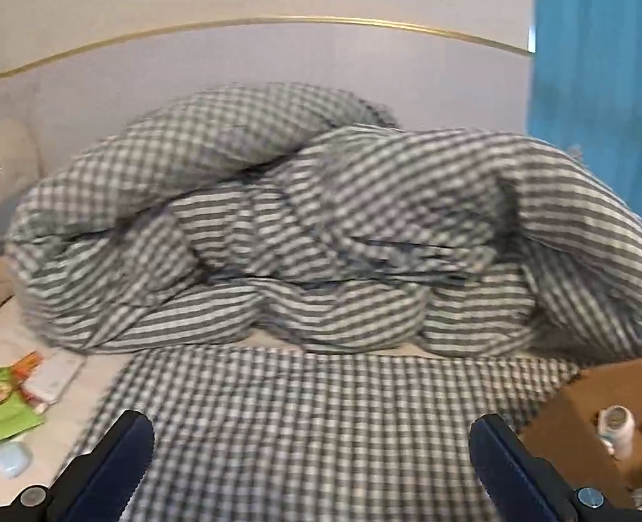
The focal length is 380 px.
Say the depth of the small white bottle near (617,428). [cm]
32.0
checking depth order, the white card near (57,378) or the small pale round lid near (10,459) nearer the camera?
small pale round lid
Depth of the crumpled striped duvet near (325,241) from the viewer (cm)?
53.9
